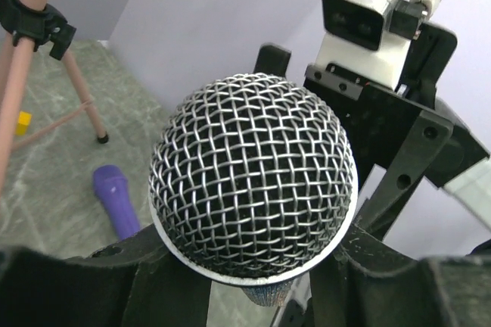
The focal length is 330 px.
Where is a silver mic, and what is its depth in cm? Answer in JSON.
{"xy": [253, 172], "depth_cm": 7.7}
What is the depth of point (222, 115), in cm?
8.2
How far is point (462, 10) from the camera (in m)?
0.577
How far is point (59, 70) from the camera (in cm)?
63.0
